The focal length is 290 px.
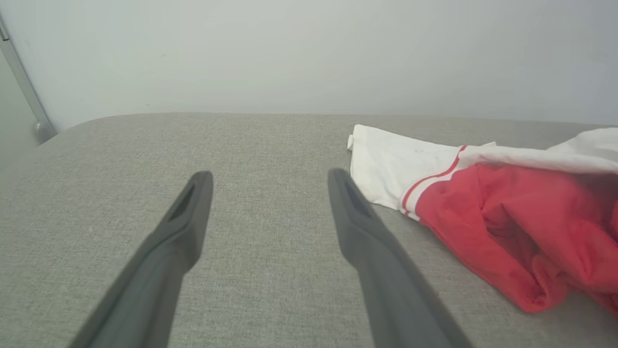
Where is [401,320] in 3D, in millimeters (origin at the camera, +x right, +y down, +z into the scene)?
(18, 29, 61)

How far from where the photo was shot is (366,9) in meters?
0.507

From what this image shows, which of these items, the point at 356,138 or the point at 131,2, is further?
the point at 131,2

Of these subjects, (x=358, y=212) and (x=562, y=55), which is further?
(x=562, y=55)

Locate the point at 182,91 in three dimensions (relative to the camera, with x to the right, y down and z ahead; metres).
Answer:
(-0.276, -0.179, 0.601)

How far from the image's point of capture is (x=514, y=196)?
0.698ft

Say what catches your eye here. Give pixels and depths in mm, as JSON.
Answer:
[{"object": "grey metal strip", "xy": [16, 65], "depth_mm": 543}, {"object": "garment", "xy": [510, 220], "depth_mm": 203}]

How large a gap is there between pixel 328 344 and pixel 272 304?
4.1 cm

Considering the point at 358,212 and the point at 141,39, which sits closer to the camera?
the point at 358,212

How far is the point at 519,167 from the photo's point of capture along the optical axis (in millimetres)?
231

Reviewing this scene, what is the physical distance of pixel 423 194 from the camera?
23.3 centimetres

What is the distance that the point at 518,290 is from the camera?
7.48 inches

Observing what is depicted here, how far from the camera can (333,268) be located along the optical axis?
0.211 meters

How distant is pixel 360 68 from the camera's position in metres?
0.569

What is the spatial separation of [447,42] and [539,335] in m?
0.507

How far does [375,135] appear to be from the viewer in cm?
33.5

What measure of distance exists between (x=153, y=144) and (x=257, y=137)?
12.9 cm

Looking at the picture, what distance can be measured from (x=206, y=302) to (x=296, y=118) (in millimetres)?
290
